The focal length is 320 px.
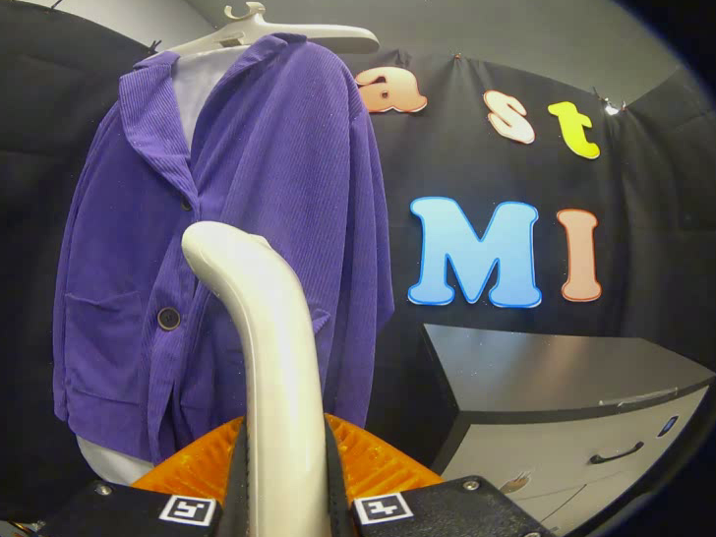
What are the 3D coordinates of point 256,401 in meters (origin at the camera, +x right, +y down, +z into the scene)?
(-0.037, 0.060, 0.110)

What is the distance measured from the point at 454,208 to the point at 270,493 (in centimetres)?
79.4

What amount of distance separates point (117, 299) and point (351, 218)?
0.881 ft

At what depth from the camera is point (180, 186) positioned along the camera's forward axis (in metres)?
0.254

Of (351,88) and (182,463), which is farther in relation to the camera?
(351,88)

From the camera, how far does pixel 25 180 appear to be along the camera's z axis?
0.476 metres

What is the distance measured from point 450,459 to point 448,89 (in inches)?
41.58

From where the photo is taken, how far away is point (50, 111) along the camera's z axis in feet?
1.645

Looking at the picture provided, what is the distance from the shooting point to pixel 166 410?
223mm

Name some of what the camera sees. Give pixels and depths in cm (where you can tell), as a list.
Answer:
- purple corduroy jacket (251,182): 26.8 cm
- garment steamer (274,384): 11.4 cm
- pale hanger (333,38)
- cabinet (570,405)

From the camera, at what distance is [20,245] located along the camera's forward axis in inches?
19.21

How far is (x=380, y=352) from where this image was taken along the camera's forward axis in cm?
72.7

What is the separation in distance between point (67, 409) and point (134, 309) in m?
0.244

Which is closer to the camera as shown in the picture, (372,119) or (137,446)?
(137,446)

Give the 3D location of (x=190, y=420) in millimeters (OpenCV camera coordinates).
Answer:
(-142, 157, 228)

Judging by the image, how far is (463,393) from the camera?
273 millimetres

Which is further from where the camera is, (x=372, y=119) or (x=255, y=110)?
(x=372, y=119)

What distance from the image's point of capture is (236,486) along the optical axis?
7.3 cm
